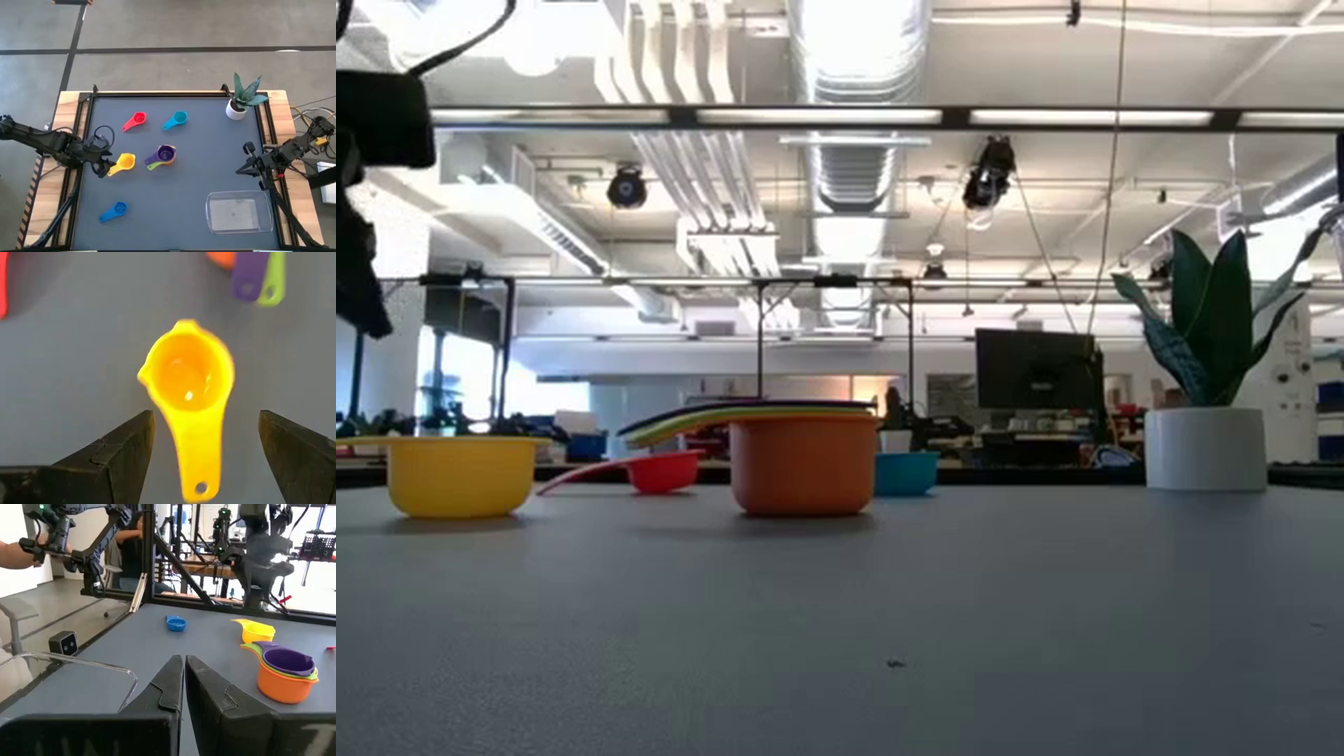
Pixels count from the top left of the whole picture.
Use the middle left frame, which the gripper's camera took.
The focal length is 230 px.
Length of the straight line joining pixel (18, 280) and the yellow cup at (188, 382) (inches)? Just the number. 7.2
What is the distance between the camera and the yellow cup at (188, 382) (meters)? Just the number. 0.214
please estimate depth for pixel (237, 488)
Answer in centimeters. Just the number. 20.5
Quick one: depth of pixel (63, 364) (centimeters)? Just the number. 20.8
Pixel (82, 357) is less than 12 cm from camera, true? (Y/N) N.
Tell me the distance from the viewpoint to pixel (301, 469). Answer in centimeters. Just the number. 7.0
